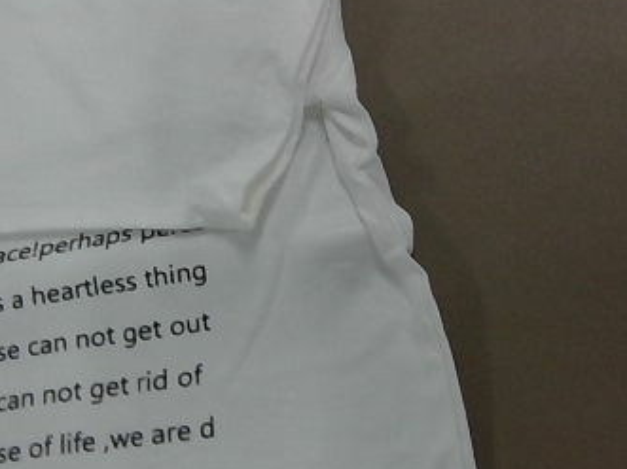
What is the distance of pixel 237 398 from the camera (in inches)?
14.61

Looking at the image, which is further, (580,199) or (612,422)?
(580,199)

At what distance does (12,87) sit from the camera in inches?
17.08

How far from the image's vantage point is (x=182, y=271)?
38.8 centimetres

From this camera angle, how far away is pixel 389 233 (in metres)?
0.363

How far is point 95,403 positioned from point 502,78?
22.7cm

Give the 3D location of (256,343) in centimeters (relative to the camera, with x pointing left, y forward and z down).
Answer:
(2.4, 37.4, 4.6)

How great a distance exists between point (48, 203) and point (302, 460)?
0.169m

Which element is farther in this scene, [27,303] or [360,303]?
[27,303]

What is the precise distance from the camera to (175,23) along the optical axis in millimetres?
419

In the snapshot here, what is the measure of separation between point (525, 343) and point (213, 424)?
13.3cm

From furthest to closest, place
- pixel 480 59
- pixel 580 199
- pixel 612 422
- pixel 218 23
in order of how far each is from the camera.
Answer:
pixel 218 23
pixel 480 59
pixel 580 199
pixel 612 422

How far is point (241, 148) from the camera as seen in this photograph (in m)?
0.395

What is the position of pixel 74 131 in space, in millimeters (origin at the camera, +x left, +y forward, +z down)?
(114, 419, -49)

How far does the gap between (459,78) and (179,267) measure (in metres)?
0.149

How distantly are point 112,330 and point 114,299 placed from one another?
13 millimetres

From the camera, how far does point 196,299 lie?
1.262 ft

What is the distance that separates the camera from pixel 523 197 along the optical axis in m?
0.362

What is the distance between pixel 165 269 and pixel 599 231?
186 millimetres

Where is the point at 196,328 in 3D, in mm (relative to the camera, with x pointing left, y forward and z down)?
(51, 383, 41)

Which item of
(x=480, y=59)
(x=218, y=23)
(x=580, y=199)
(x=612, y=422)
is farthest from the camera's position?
(x=218, y=23)

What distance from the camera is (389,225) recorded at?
0.363 m

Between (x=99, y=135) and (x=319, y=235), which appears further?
(x=99, y=135)
